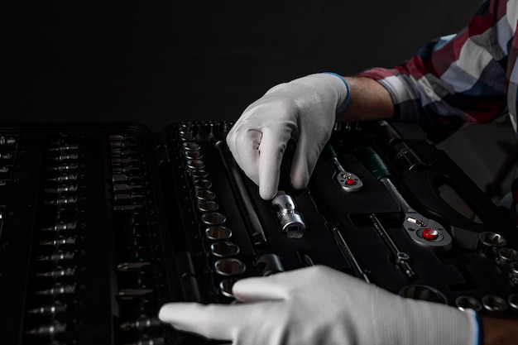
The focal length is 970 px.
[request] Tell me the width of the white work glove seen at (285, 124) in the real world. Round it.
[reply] I'd put it at 10 centimetres.
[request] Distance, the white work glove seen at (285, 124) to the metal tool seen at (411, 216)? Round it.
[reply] It's about 19 centimetres.
